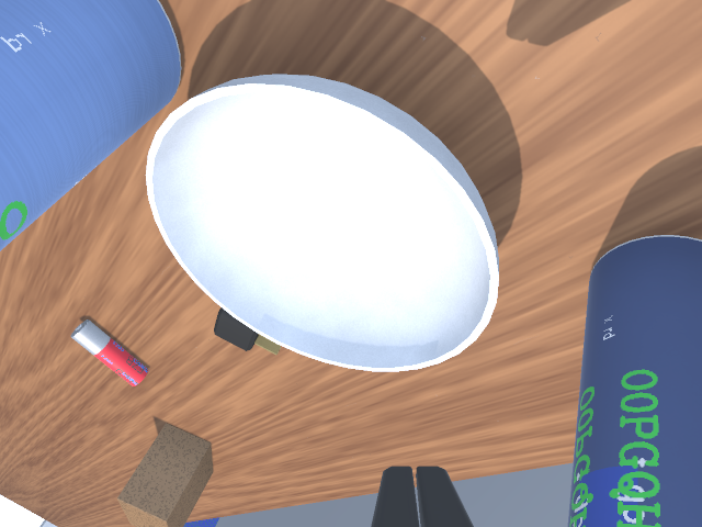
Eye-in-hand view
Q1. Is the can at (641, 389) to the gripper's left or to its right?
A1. right

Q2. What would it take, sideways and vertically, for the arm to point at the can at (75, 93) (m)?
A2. left by 0.103 meters, up by 0.059 meters

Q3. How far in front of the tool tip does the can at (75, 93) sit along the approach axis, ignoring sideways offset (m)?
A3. 0.097 meters

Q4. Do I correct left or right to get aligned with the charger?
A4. left

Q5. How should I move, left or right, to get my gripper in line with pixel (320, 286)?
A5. left

